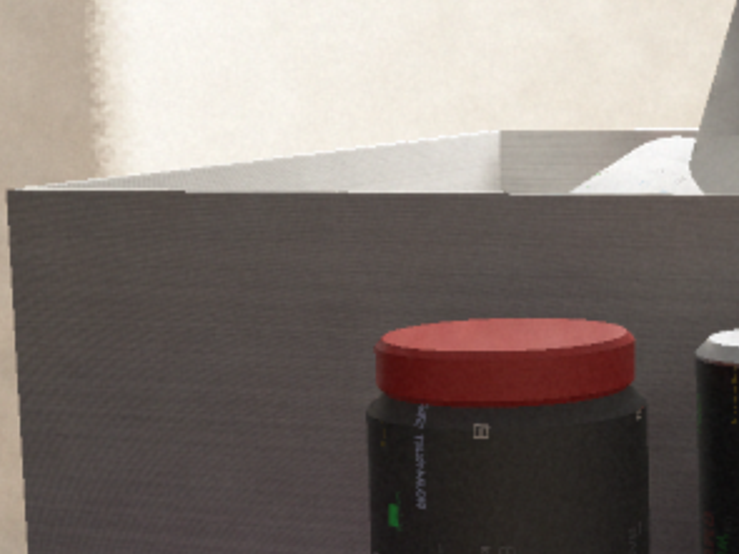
[request] Please compute the straight-line distance between point column 489, row 422 and point column 627, row 439. I need it in centimeters. Roughly is fine.
[reply] I get 4 cm.
[request] Please compute the straight-line distance between point column 504, row 364 and point column 612, row 532. I need it in centimeters. Roughly is fine.
[reply] I get 6 cm.
[request] Please compute the straight-line distance between point column 429, row 164 and point column 113, row 547. I need it in centimeters. Roughly is fine.
[reply] I get 34 cm.
[request] Give me the depth of point column 429, row 164. I need it in centimeters. Roughly is fine.
[reply] I'd estimate 112 cm.
